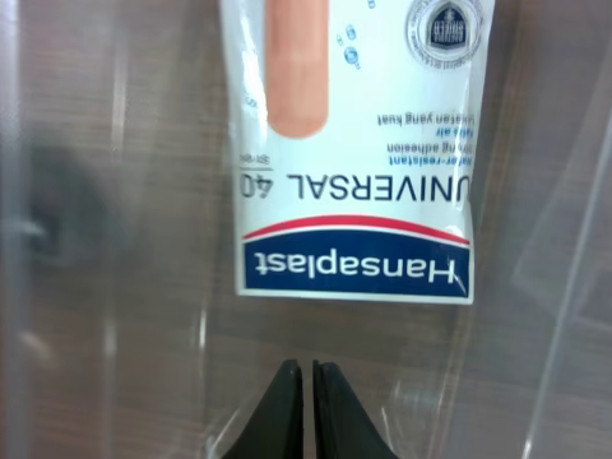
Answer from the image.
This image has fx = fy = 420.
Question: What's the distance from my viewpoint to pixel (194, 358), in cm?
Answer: Maybe 19.5 cm.

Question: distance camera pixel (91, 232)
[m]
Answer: Somewhere near 0.192 m.

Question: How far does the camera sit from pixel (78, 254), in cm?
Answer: Somewhere near 19.5 cm.

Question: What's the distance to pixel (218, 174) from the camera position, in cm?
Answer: Pixel (218, 174) sits about 17.9 cm away.

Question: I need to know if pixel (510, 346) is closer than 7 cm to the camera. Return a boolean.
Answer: False

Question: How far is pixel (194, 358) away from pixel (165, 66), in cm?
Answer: The distance is about 13.1 cm.

